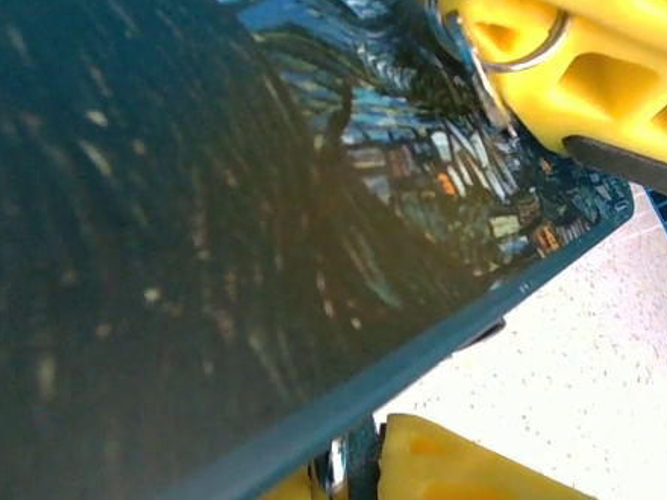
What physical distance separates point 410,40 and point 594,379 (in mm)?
232

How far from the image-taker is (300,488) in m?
0.07

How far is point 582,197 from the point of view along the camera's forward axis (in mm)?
101

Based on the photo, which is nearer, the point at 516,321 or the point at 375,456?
the point at 375,456

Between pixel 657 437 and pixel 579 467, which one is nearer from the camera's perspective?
pixel 579 467

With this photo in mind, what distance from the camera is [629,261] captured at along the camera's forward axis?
392 mm

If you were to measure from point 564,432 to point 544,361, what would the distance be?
0.03 m

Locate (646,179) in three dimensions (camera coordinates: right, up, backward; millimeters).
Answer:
(45, 10, -83)

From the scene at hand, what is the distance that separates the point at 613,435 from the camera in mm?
253

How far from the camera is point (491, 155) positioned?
8.1 centimetres

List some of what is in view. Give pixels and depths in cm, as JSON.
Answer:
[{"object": "key", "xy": [479, 67], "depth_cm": 7.1}]

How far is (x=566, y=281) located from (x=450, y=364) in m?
0.13

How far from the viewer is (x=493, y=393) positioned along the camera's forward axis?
7.77 inches

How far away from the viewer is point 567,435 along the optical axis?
223mm

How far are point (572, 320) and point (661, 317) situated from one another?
159mm

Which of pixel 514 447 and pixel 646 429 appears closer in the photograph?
pixel 514 447

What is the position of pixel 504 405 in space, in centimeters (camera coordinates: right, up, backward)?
(5.7, -5.2, -19.9)

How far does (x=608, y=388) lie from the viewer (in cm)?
27.1
